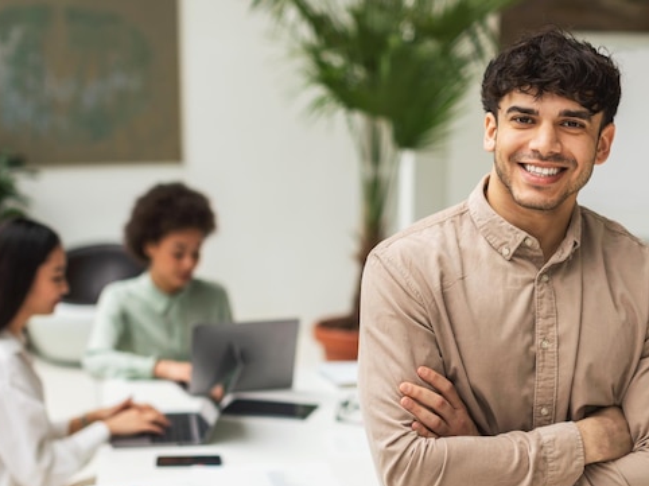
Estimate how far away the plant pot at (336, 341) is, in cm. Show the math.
Opposite edges: (313, 333), (358, 333)
Real span ≈ 23.2 cm
Apparent span = 358 − 313 = 45 px
Focal length ≈ 960 px
Distance from the camera = focal length × real span ÷ apparent span = 960 × 23.2 ÷ 45 = 494.9 cm
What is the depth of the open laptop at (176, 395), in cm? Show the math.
Opposite edges: (103, 399), (241, 356)
Real span ≈ 41.1 cm
Apparent span = √((241 − 103)² + (399 − 356)²) = 145 px
Distance from the camera = focal length × real span ÷ apparent span = 960 × 41.1 ÷ 145 = 272.1 cm
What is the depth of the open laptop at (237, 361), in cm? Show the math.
Opposite edges: (191, 360), (295, 353)
Real span ≈ 32.0 cm
Apparent span = √((295 − 191)² + (360 − 353)²) = 104 px
Distance from the camera = focal length × real span ÷ apparent span = 960 × 32.0 ÷ 104 = 295.4 cm
